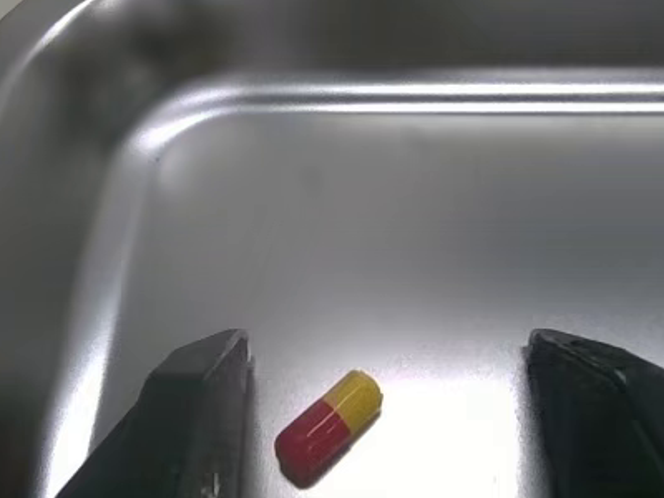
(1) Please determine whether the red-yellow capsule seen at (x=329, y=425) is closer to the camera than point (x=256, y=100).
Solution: Yes
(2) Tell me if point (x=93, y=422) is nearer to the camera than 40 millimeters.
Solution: No
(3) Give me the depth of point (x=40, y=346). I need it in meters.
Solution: 0.102
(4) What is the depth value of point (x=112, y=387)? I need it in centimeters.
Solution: 10.5
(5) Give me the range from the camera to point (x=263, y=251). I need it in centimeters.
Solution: 11.8
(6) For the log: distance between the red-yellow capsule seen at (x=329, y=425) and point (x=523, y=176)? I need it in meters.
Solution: 0.061
